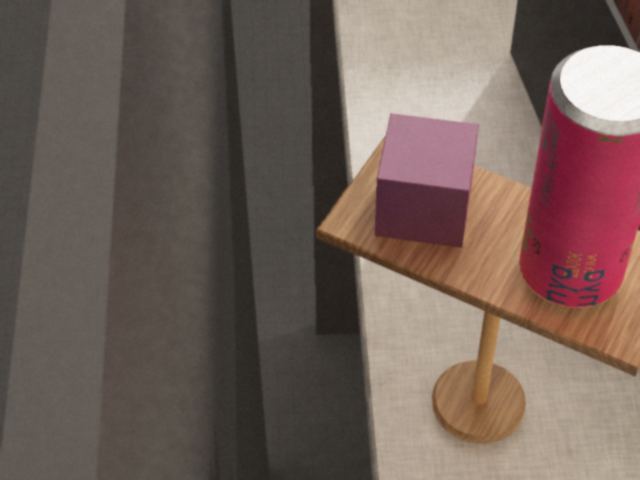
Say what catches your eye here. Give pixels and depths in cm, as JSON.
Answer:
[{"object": "can", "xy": [585, 180], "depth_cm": 58.5}]

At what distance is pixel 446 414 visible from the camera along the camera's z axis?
0.803 meters

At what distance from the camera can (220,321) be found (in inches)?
30.18

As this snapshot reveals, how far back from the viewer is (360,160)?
94.2cm

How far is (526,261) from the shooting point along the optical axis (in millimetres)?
658

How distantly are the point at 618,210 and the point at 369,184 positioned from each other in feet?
0.519

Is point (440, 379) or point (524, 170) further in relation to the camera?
point (524, 170)

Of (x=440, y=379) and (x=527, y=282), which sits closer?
(x=527, y=282)

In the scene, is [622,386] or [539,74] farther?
[539,74]

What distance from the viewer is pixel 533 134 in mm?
956

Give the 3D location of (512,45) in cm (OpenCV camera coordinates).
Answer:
(14.5, -14.6, 99.9)

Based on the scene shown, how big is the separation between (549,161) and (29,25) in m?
1.931

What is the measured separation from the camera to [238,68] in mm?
2316

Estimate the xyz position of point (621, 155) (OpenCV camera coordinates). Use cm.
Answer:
(12.9, -3.6, 57.0)

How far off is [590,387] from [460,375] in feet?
0.266

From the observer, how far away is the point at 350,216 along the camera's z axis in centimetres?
70.1

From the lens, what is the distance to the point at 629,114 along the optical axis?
0.561 meters

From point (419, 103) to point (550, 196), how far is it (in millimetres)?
379
